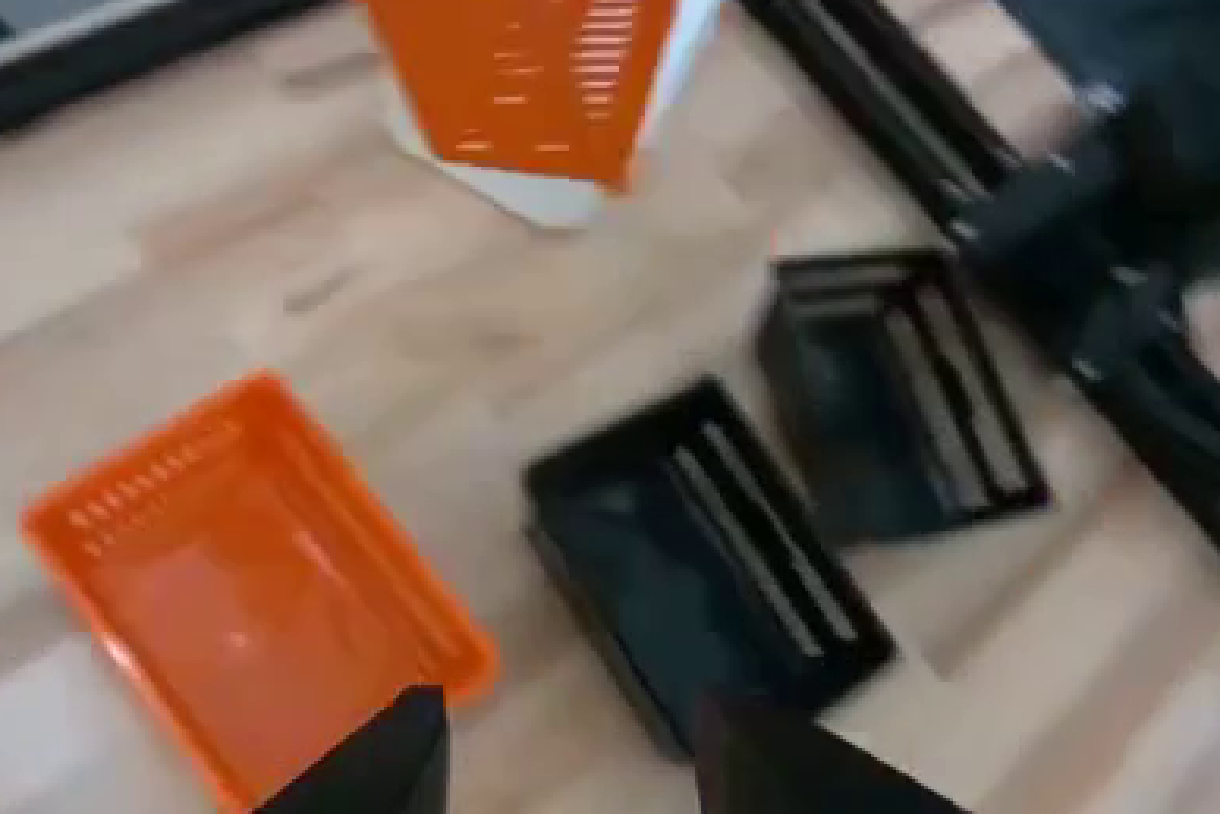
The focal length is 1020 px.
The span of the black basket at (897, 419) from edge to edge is 12.3 centimeters.
